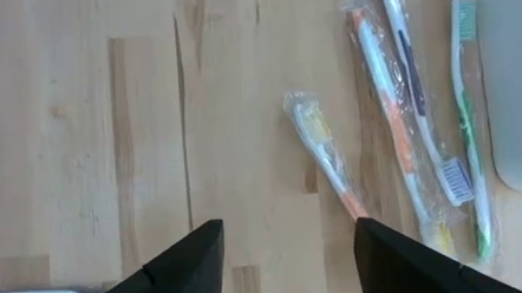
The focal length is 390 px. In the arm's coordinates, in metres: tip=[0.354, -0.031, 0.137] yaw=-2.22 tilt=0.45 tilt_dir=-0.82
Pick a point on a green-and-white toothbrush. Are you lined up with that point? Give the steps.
Green-and-white toothbrush: at (464, 2)
Going straight down, the gripper lands at: (258, 220)
Gap right in the image ~ 0.144 m
Gap up in the image ~ 0.152 m
Image right, in the arm's axes = (cos(yaw), sin(yaw)) = (cos(-2.22), sin(-2.22)) = (-0.605, -0.797)
Image up, in the arm's axes = (-sin(yaw), cos(yaw)) = (0.797, -0.605)
Move = gap right * image right + gap up * image up = 0.144 * (-0.605, -0.797) + 0.152 * (0.797, -0.605) = (0.034, -0.207) m
New position = tip + move = (0.354, -0.031) + (0.034, -0.207) = (0.388, -0.238) m
Distance to move = sqrt(0.034**2 + (-0.207)**2) = 0.210 m
Lined up (within 0.02 m)? 0.210 >= 0.02, so no
